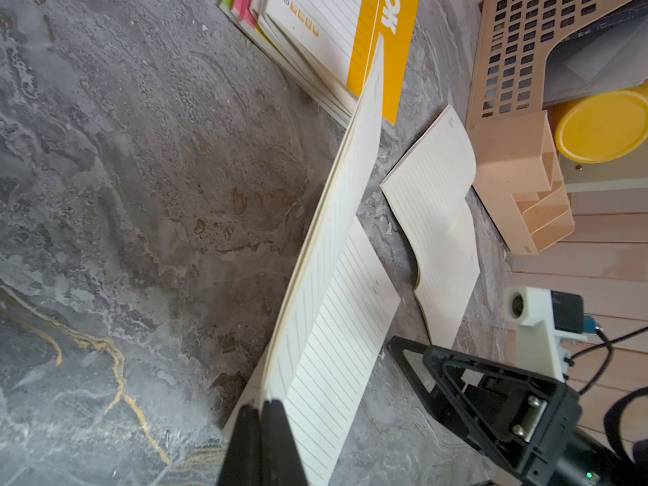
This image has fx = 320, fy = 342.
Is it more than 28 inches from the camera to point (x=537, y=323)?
nope
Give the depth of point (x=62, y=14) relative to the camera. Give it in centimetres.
around 12.5 centimetres
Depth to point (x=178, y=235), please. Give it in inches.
around 6.8 inches
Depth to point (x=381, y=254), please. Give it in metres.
around 0.350 metres
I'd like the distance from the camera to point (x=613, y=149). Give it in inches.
around 20.4 inches
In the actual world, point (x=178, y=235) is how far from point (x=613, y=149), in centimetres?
around 58.8 centimetres
